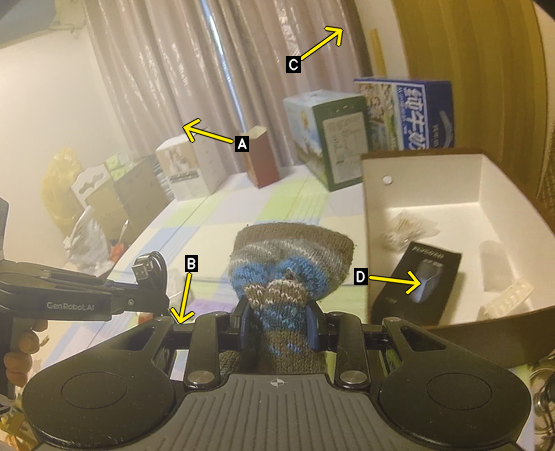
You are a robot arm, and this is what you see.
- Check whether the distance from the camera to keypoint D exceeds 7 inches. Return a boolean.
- true
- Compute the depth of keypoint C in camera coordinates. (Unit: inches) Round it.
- ~40 inches
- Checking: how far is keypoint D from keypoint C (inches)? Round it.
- ~54 inches
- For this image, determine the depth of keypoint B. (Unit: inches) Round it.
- ~15 inches
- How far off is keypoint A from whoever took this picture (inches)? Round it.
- ~60 inches
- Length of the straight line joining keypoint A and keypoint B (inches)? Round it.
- ~59 inches
